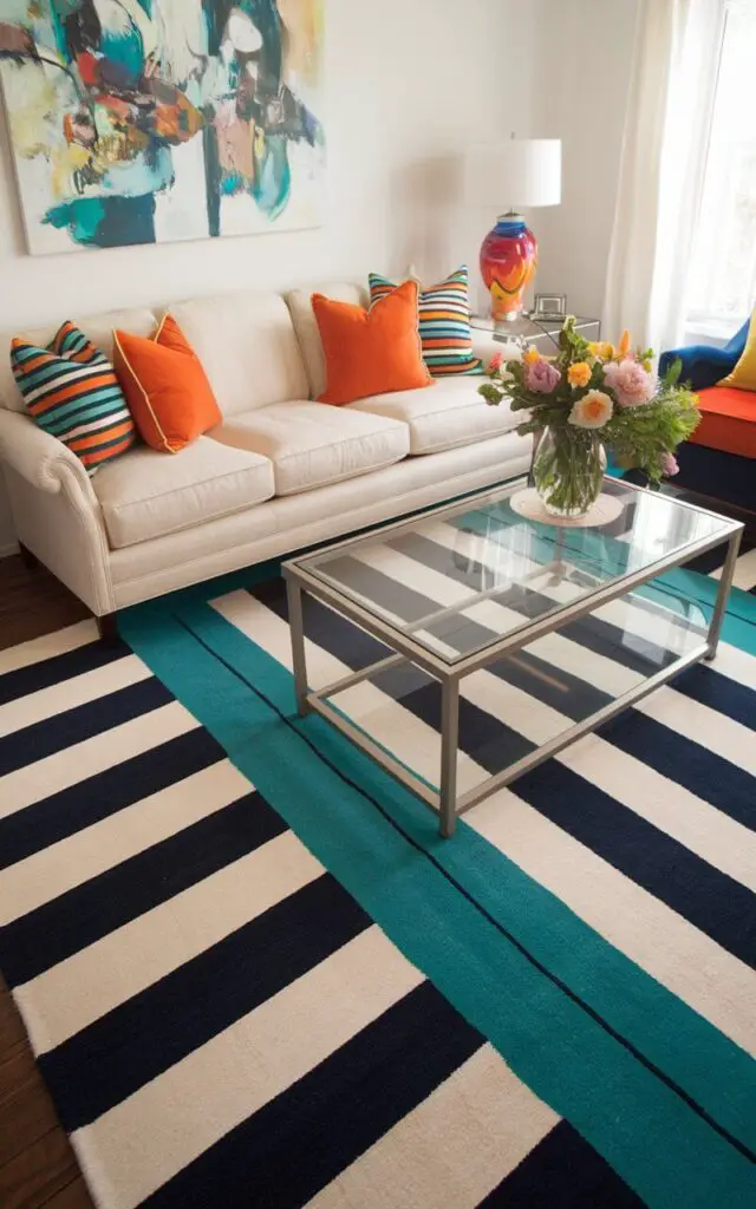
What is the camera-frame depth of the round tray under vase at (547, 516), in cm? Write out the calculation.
Edge pixels: (509, 505), (622, 512)
True size across the view: about 33.0 cm
Size in the image = sqrt((622 - 509)^2 + (512 - 505)^2) = 113 px
Focal length: about 880 px
Depth = focal length * true size / size in the image = 880 * 33.0 / 113 = 257.0 cm
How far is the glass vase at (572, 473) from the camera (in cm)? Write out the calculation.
Edge pixels: (566, 431), (566, 519)
True size across the view: about 24.3 cm
Size in the image = 519 - 431 = 88 px
Depth = focal length * true size / size in the image = 880 * 24.3 / 88 = 243.0 cm
